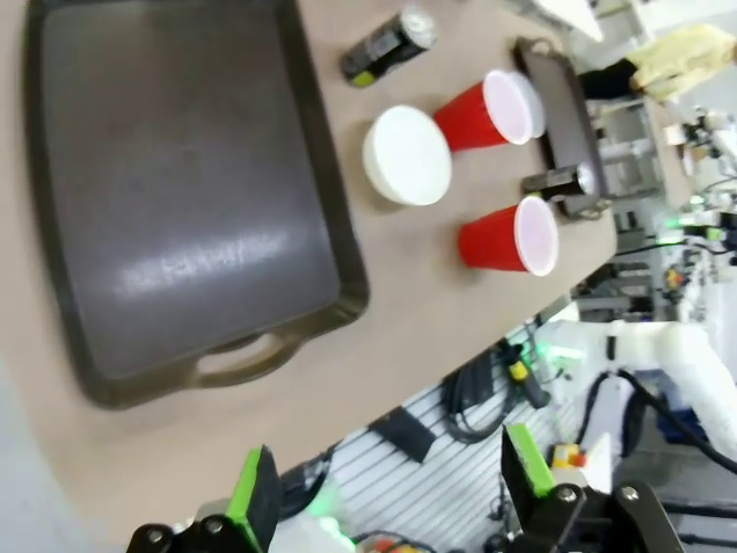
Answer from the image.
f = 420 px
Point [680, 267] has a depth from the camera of 210.1cm.
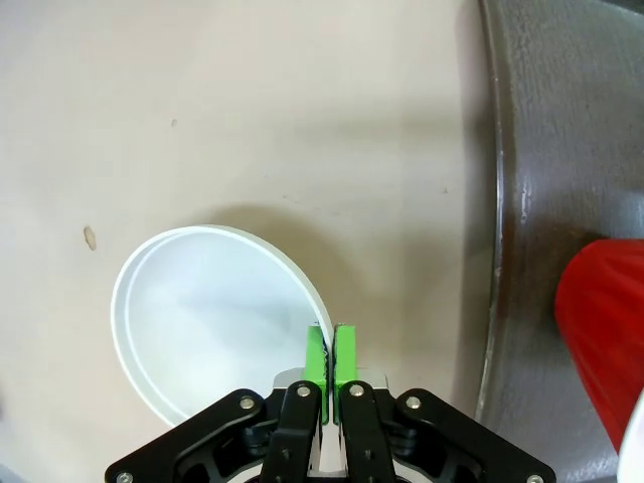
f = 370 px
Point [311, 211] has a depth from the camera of 18.1cm.
